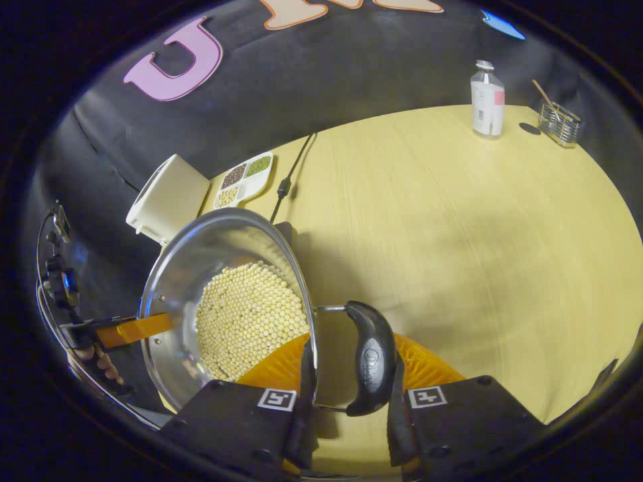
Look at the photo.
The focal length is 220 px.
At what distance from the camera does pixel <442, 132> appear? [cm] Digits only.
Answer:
32.7
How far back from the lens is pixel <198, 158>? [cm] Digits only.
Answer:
50.1
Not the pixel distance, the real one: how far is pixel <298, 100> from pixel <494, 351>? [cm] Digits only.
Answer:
61.0
